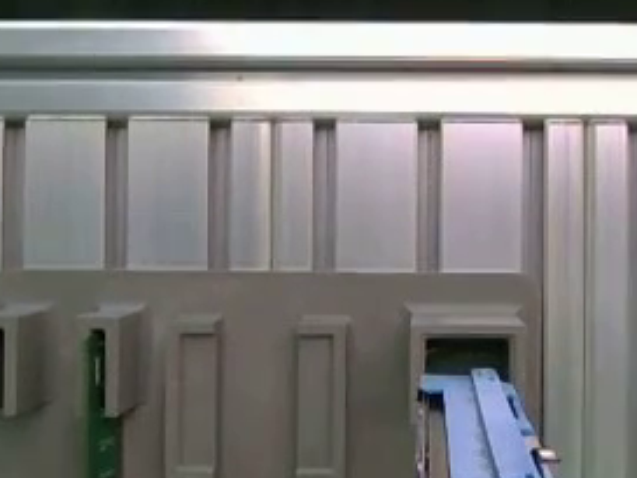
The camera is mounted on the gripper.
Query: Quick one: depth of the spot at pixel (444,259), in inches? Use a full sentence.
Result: In camera coordinates, the spot at pixel (444,259) has a depth of 13.6 in.
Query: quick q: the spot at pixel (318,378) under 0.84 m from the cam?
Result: yes
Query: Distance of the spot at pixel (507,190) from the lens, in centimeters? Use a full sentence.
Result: The estimated depth of the spot at pixel (507,190) from the camera is 34.4 cm.
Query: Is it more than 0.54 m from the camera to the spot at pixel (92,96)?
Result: no
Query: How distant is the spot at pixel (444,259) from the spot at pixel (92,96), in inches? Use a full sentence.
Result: Taking depth into account, the spot at pixel (92,96) and the spot at pixel (444,259) are 5.8 in apart.
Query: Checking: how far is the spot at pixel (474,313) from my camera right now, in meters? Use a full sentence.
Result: Seen from the camera, the spot at pixel (474,313) lies at a depth of 0.325 m.
